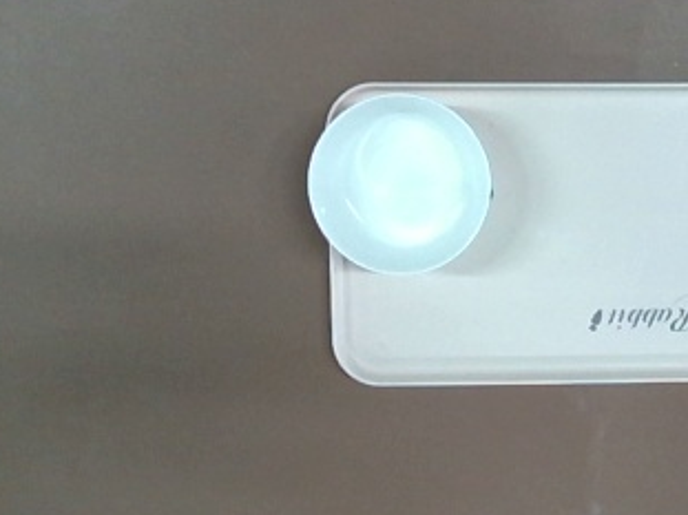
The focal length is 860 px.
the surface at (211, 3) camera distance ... 24.0 inches.
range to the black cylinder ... Not visible.
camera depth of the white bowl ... 23.5 inches.
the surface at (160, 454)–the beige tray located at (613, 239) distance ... 14.7 inches.
